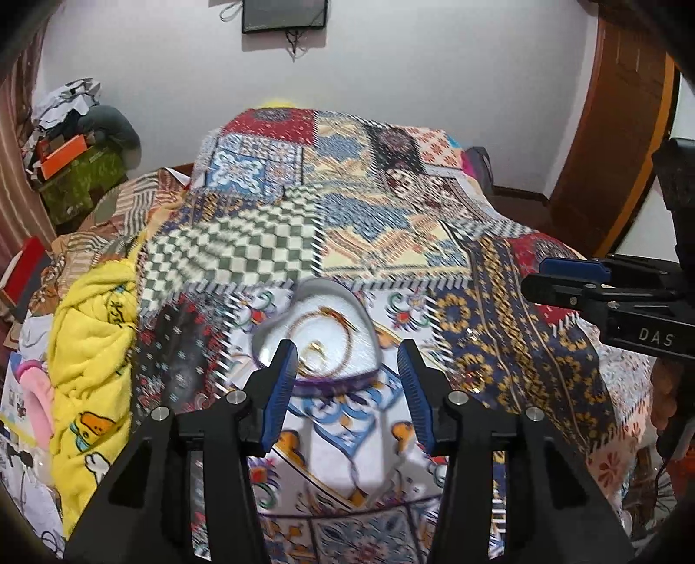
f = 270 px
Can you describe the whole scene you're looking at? I'm looking at a bedroom with a bed covered in a colourful patterned bedspread. An open container with jewellery in it sits on the bed in front of my gripper, and a second gripper reaches in from the right. Clothes and other items are piled on the left, and there's a brown door at the back right.
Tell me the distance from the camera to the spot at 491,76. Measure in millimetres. Its depth is about 1065 mm.
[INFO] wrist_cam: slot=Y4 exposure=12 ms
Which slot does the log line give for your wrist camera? The log line gives slot Y4.
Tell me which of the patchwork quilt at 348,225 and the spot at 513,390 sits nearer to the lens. I'd say the spot at 513,390.
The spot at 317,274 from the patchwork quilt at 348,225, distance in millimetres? About 74 mm, straight-line.
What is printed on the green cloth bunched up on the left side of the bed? The cloth is yellow, with cartoon animals on it.
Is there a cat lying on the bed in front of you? No, there's no cat there.
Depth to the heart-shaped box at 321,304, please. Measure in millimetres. Close to 228 mm.
